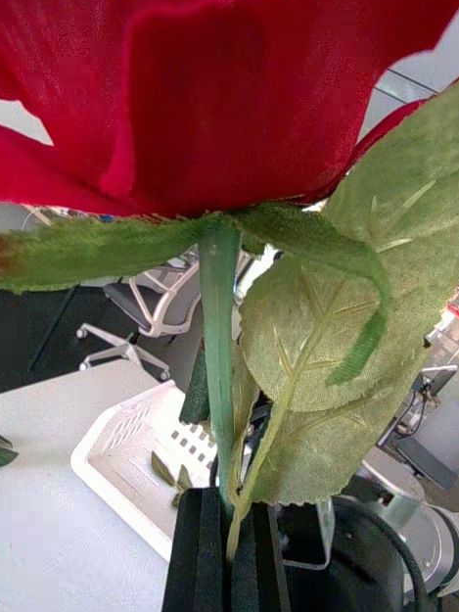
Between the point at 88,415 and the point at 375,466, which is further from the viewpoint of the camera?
the point at 88,415

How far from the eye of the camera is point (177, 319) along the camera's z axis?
2500 millimetres

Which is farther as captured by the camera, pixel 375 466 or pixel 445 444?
pixel 445 444

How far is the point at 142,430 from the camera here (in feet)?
2.65

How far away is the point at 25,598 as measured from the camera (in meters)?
0.44

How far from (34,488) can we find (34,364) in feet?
5.56

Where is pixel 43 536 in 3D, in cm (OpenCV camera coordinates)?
(-25.3, 31.4, 51.5)

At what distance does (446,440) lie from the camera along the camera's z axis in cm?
250.0

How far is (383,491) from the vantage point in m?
0.27

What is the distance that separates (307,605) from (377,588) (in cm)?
4.2

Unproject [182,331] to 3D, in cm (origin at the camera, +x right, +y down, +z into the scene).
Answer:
(-31.9, 17.3, 261.0)

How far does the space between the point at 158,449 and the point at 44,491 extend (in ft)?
0.86

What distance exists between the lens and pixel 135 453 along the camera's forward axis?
752mm

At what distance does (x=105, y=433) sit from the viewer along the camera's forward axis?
65.7 centimetres

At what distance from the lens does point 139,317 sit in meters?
2.33

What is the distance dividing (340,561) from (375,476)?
94 millimetres

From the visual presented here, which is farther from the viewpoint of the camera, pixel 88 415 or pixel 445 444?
pixel 445 444

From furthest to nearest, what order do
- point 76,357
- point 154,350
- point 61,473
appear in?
1. point 154,350
2. point 76,357
3. point 61,473

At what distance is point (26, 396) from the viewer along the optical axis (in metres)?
0.73

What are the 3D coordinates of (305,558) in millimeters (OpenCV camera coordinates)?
(33, 110, 165)

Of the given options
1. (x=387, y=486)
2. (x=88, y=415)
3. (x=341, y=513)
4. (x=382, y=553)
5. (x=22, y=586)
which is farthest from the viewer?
(x=88, y=415)

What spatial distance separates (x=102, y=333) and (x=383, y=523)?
107.50 inches

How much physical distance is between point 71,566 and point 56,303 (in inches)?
104.13
